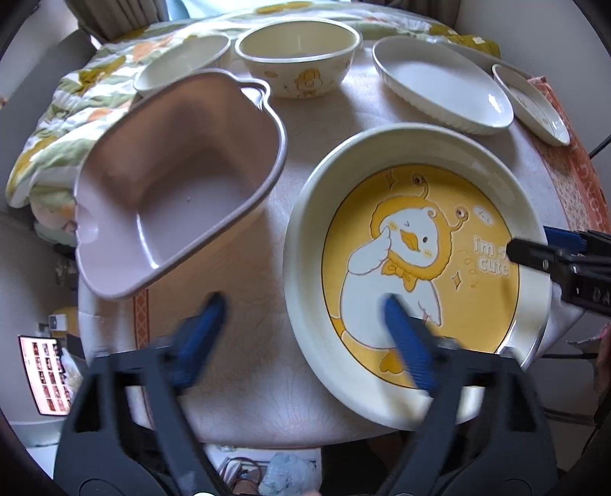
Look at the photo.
more remote of point (331, 105) and point (299, 293)	point (331, 105)
more remote of point (307, 320) and point (182, 81)	point (182, 81)
camera-to-point (227, 361) distance	128 mm
point (487, 166) distance to camera	139 mm
